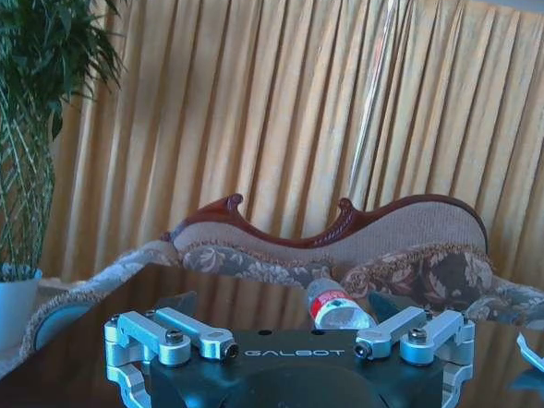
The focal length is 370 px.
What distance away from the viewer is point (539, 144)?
8.198ft

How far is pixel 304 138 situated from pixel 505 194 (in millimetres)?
1458

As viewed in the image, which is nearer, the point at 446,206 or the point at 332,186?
the point at 446,206

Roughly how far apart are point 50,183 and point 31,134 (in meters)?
0.232

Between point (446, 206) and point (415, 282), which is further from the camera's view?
point (446, 206)

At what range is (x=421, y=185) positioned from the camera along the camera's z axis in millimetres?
2489

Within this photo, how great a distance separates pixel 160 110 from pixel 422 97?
171.9cm

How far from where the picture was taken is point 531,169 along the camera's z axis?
98.48 inches

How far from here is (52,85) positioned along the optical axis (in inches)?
64.06

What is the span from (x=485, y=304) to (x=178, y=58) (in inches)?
84.21

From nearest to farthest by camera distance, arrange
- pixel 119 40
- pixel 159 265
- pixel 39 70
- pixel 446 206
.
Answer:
pixel 159 265 → pixel 39 70 → pixel 446 206 → pixel 119 40

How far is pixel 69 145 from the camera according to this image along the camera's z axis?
7.586 ft

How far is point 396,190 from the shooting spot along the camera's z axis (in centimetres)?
249.1

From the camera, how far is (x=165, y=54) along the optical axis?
230.3 cm

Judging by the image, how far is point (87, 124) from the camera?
7.549 feet

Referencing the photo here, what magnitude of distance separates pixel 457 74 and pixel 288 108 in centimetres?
115.2

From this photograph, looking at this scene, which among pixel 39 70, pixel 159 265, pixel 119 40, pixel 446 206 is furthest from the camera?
pixel 119 40

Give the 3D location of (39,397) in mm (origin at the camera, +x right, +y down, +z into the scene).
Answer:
(-188, 156, 284)

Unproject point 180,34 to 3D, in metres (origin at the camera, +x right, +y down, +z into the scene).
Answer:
(-0.576, -1.066, 2.299)

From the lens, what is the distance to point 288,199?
2423 millimetres

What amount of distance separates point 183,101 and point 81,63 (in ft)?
2.377

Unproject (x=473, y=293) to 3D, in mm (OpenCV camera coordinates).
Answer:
(897, 398, 1620)

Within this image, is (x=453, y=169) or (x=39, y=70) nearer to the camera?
(x=39, y=70)
